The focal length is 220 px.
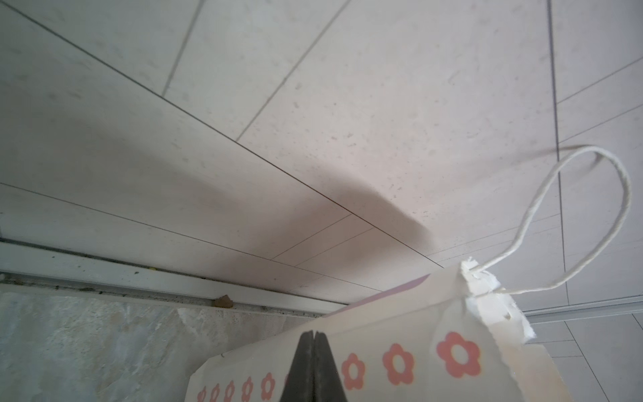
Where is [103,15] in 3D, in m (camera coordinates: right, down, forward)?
(-0.076, -0.068, 0.083)

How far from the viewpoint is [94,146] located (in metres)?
0.127

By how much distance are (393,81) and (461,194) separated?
5.22 inches

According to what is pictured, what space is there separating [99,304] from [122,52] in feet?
0.699

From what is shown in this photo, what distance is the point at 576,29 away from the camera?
0.098m

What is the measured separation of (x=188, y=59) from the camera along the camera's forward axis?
97mm

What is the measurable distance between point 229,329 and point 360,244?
18.6 cm

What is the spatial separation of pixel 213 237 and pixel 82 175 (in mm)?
105

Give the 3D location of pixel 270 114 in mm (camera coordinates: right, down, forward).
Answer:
(-22, -49, 121)

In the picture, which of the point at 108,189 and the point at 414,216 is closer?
the point at 108,189

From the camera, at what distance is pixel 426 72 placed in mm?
109

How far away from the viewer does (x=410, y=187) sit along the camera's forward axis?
18.3 cm

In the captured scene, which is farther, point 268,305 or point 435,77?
point 268,305

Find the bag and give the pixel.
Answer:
(400, 334)

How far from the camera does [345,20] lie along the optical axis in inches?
3.53

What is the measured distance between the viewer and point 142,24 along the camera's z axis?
0.281 feet

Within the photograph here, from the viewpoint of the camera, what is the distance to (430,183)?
7.12 inches

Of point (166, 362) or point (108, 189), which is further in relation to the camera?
point (166, 362)
